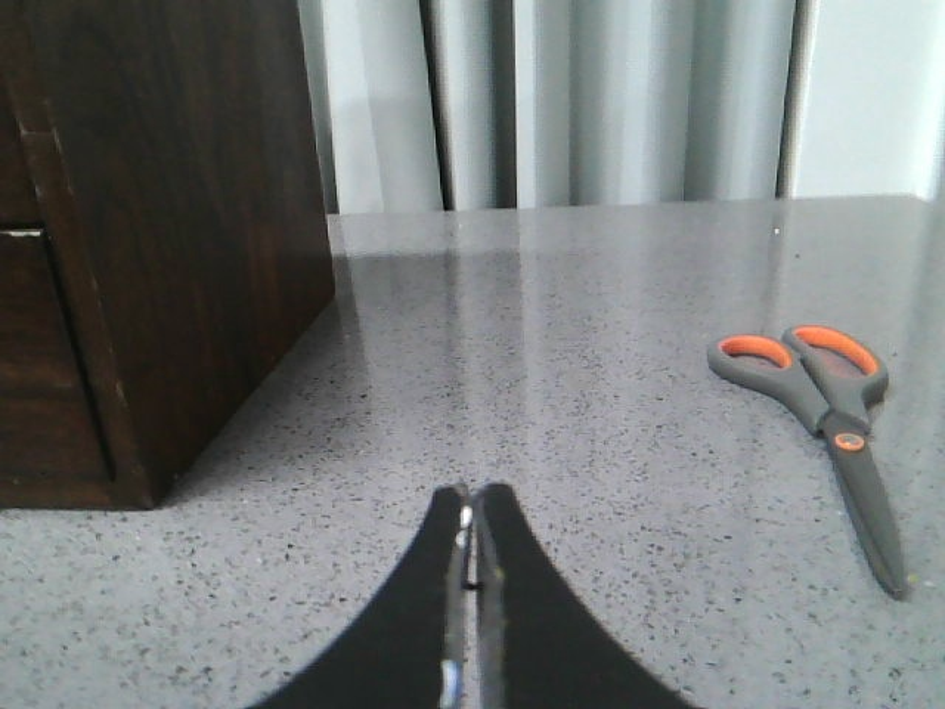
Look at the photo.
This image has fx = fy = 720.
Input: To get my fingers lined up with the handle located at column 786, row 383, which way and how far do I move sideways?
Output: 5.7 inches to the right or so.
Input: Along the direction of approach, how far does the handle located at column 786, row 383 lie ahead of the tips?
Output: About 8.1 inches.
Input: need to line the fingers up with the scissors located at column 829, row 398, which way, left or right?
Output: Right, I think.
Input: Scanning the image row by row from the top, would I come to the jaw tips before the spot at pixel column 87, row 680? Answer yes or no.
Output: Yes.
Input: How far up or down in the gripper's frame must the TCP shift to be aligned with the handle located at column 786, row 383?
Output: The gripper's vertical error to the handle located at column 786, row 383, expressed in its own frame, is 2.6 inches down.
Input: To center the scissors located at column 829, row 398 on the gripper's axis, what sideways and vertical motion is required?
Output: You'd move 6.2 inches to the right and 2.7 inches down.
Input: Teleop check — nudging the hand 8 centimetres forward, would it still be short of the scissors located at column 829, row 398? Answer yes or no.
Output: yes
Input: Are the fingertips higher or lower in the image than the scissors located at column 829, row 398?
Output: The fingertips are lower in the image.
